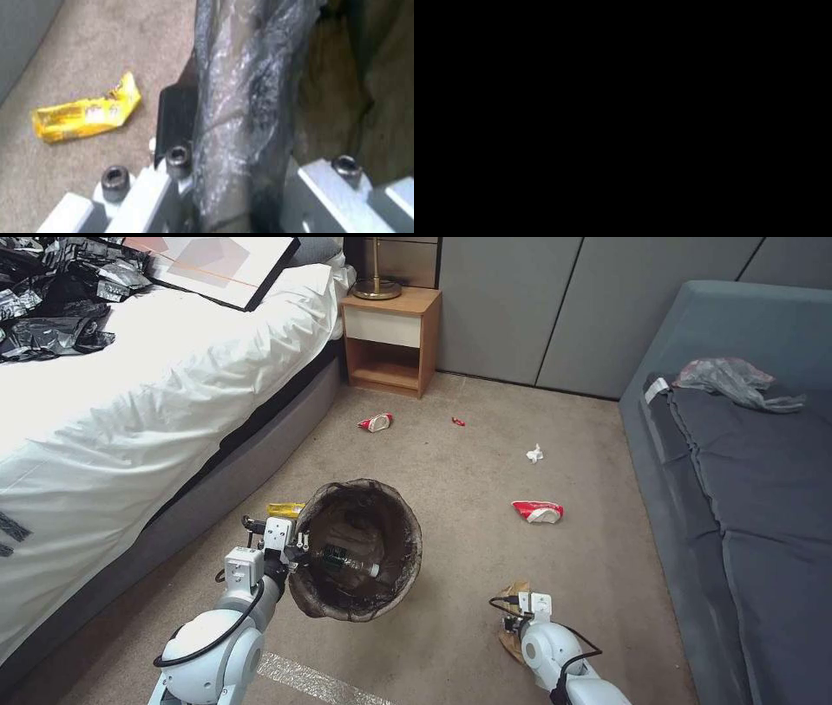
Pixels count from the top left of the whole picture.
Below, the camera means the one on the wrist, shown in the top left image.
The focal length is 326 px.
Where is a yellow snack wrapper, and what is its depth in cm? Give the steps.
Pixel: (85, 113)
Edge pixels: (35, 134), (140, 93)
Span in the image = sqrt((140 - 35)^2 + (134 - 93)^2) = 113 px
Actual span: about 19.0 cm
Depth = focal length * actual span / span in the image = 326 * 19.0 / 113 = 54.8 cm
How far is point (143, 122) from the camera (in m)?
0.59
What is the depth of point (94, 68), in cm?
67.8
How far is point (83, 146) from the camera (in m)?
0.58
